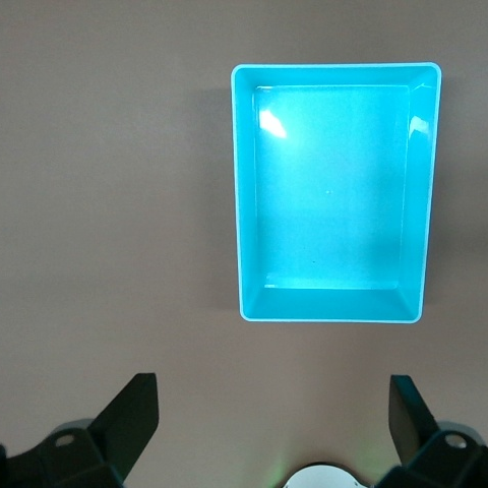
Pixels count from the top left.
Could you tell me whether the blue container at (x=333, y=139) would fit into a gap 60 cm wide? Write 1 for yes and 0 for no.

1

